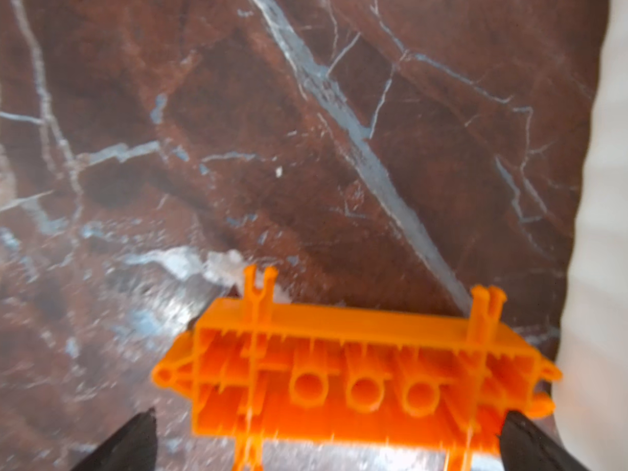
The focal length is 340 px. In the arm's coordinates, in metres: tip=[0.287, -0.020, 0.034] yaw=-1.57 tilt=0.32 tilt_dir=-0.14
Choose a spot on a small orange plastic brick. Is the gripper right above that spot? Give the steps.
Small orange plastic brick: at (317, 374)
Going straight down, the gripper lands at: (323, 426)
Error right in the image ≈ -0.002 m
Error up in the image ≈ 0.015 m
Image right, in the arm's axes = (cos(yaw), sin(yaw)) = (cos(-1.57), sin(-1.57)) = (0.001, -1.000)
Image up, in the arm's axes = (-sin(yaw), cos(yaw)) = (1.000, 0.001)
Move = error right × image right + error up × image up = -0.002 × (0.001, -1.000) + 0.015 × (1.000, 0.001) = (0.015, 0.002) m
Target = tip + move = (0.287, -0.020) + (0.015, 0.002) = (0.302, -0.018) m
Distance to move = √(0.015² + 0.002²) = 0.015 m
Lined up (within 0.02 m)? 0.015 < 0.02, so yes
